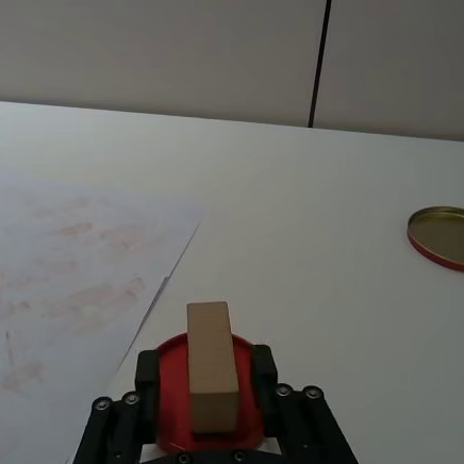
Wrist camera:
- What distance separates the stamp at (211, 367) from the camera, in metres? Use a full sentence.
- Measured from the camera, the stamp at (211, 367) is 0.160 m away.
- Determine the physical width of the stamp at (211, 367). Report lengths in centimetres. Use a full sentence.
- The estimated width of the stamp at (211, 367) is 1.8 cm.
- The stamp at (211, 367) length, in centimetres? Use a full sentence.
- Measured along its longest side, the stamp at (211, 367) is about 5.1 cm.
